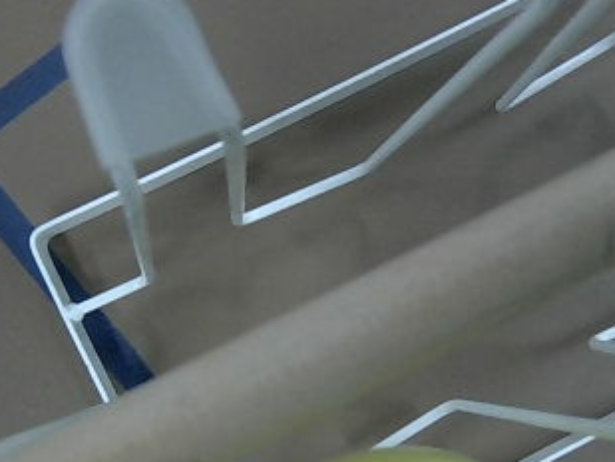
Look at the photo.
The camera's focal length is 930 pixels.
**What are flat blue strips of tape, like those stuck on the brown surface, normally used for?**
Tape like that is normally used for marking out areas or masking surfaces.

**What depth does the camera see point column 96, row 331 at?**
10.9 inches

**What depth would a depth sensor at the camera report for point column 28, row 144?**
11.2 inches

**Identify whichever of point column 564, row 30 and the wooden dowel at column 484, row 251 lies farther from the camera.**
point column 564, row 30

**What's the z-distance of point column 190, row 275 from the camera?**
11.1 inches

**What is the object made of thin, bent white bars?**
It is a white wire rack.

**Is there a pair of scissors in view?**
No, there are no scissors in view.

